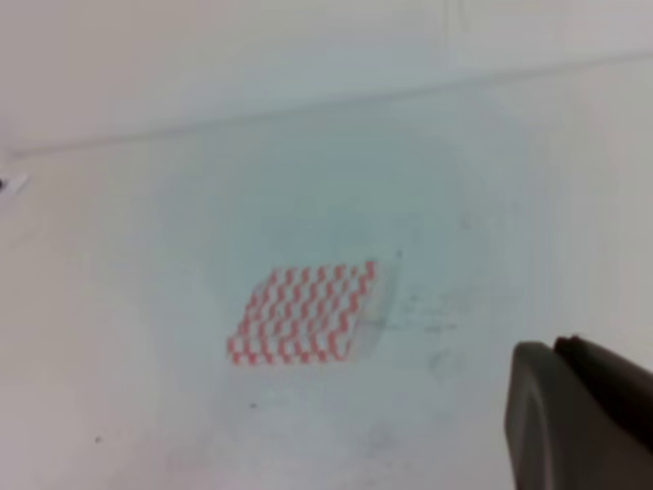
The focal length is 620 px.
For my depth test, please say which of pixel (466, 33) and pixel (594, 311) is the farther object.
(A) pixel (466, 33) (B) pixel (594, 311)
A
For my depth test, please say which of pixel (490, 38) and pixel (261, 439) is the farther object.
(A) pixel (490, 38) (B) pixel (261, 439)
A
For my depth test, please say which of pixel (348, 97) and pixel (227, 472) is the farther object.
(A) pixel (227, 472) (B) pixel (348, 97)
B
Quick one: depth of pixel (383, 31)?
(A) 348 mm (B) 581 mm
B
